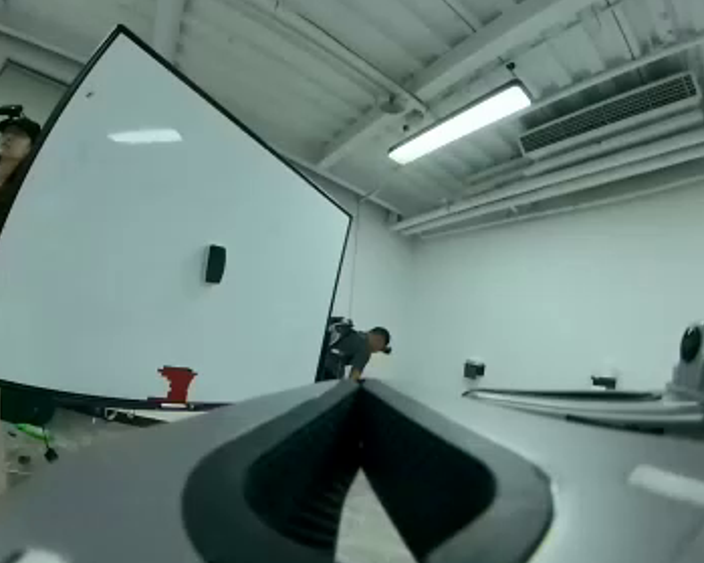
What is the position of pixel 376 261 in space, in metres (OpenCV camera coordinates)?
(0.242, -0.199, 3.032)

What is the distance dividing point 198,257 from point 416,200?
101.91 inches

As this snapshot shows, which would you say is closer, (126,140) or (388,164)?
(126,140)

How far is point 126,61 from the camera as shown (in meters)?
0.52

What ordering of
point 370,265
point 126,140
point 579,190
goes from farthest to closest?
1. point 370,265
2. point 579,190
3. point 126,140

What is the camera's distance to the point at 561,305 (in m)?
1.94

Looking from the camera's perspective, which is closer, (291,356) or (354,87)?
(291,356)

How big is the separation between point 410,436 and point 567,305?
2.38 m

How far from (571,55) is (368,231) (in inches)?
88.59

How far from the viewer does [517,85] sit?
1.23 m

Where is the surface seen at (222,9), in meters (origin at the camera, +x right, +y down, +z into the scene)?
(-0.841, -1.666, 1.376)

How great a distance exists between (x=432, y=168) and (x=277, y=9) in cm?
174.0

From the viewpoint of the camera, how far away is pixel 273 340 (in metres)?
1.00

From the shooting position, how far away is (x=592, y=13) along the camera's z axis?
0.91 metres

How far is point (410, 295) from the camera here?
3.16m

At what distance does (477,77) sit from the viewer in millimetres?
1519

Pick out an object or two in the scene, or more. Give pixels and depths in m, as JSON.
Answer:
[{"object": "eraser", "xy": [214, 265], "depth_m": 0.802}]

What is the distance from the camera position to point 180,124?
0.67 m
